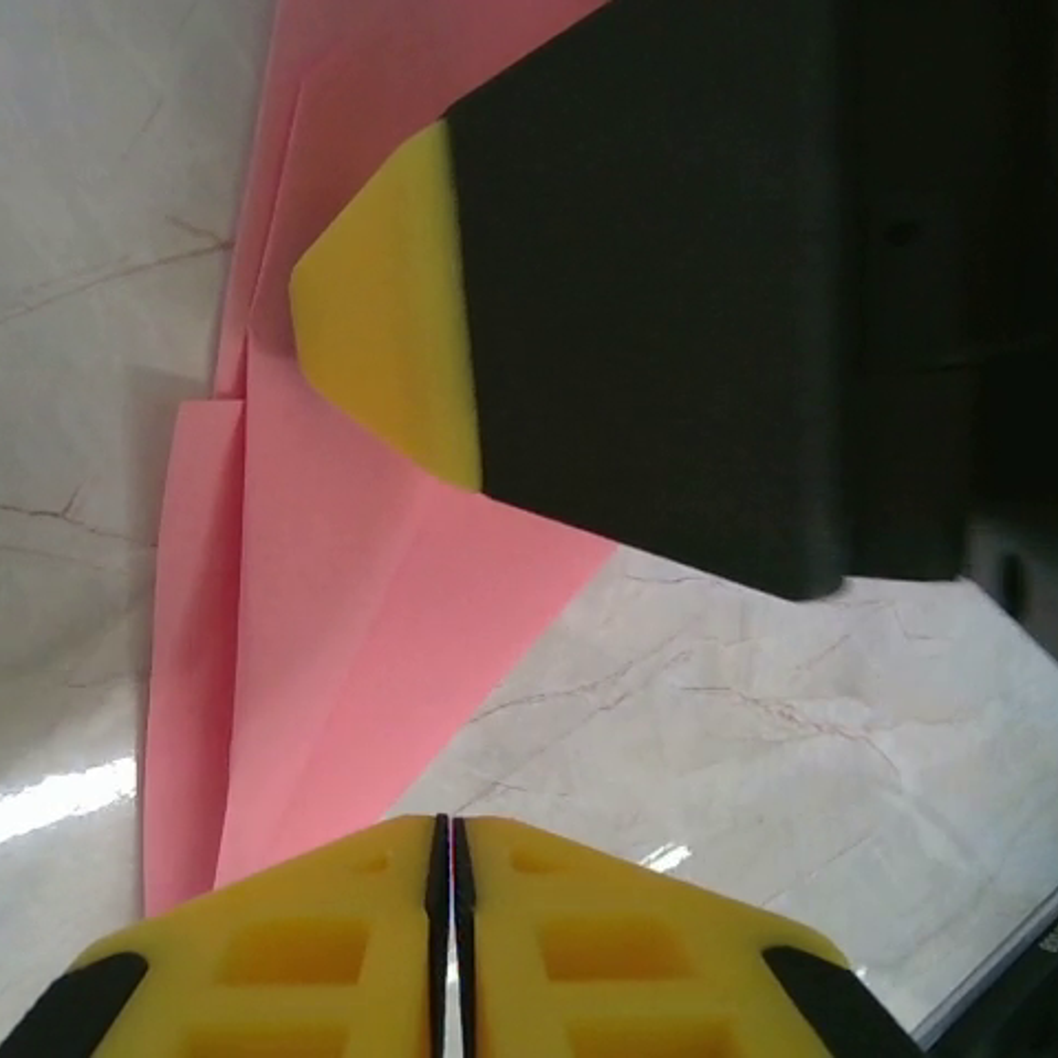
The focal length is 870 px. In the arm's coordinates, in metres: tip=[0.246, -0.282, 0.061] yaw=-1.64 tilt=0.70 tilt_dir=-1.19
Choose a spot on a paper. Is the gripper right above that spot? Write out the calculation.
Paper: at (364, 596)
Where the gripper would land: (269, 732)
Error right in the image ≈ 0.017 m
Error up in the image ≈ 0.018 m
Image right, in the arm's axes = (cos(yaw), sin(yaw)) = (cos(-1.64), sin(-1.64)) = (-0.069, -0.998)
Image up, in the arm's axes = (-sin(yaw), cos(yaw)) = (0.998, -0.069)
Move = error right × image right + error up × image up = 0.017 × (-0.069, -0.998) + 0.018 × (0.998, -0.069) = (0.017, -0.018) m
Target = tip + move = (0.246, -0.282) + (0.017, -0.018) = (0.263, -0.300) m
Distance to move = √(0.017² + (-0.018)²) = 0.025 m
Lined up (within 0.02 m)? 0.025 ≥ 0.02, so no
